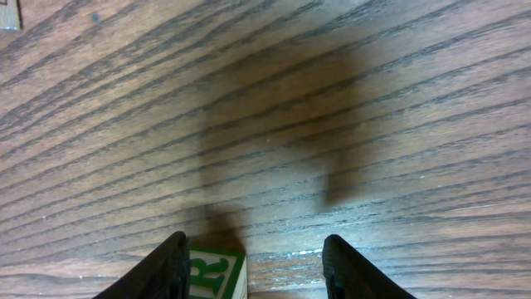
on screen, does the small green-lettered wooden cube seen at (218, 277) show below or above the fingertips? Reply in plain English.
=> In the photo, the small green-lettered wooden cube seen at (218, 277) is below the fingertips.
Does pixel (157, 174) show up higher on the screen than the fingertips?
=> Yes.
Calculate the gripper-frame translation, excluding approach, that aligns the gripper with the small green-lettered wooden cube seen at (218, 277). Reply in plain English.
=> I'd say 0.7 in left and 0.8 in down.
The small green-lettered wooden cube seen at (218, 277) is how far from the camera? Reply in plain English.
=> The small green-lettered wooden cube seen at (218, 277) sits about 4.2 in away.
